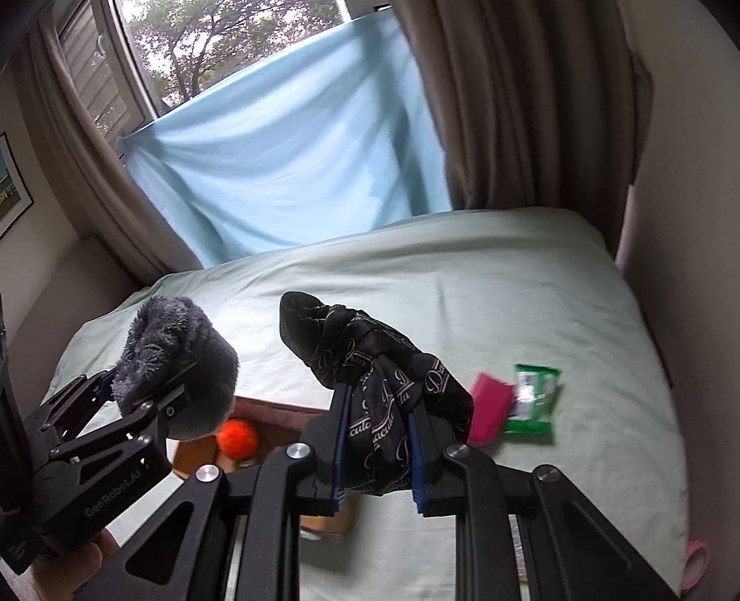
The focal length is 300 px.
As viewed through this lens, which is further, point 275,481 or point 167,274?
point 167,274

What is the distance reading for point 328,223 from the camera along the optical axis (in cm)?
104.6

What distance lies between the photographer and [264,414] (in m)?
0.44

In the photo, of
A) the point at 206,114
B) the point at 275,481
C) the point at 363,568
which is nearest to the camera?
the point at 275,481

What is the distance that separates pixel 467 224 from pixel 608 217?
1.449 ft

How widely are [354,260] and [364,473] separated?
2.057 ft

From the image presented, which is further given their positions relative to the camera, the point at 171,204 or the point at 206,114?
the point at 171,204

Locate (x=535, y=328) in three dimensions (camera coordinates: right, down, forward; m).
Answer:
(0.282, 0.044, 0.455)

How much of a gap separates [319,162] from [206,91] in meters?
0.49

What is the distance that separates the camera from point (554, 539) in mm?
38

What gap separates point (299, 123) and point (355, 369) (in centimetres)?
90.1

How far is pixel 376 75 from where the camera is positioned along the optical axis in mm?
668

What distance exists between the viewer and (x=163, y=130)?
796 millimetres

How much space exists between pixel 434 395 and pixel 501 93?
66.9 cm

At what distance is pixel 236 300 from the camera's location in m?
0.78

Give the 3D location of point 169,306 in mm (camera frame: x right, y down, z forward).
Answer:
(-127, 2, 159)

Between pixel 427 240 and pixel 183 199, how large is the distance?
3.413 feet

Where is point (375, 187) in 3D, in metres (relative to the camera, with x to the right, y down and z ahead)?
(0.017, -0.371, 0.937)

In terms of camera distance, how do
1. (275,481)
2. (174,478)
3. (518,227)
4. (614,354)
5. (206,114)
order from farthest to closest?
(206,114)
(518,227)
(174,478)
(614,354)
(275,481)

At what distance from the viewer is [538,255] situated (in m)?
0.55

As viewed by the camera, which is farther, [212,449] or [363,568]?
[212,449]

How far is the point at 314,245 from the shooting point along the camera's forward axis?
2.554ft

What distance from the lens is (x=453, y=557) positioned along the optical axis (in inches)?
10.14
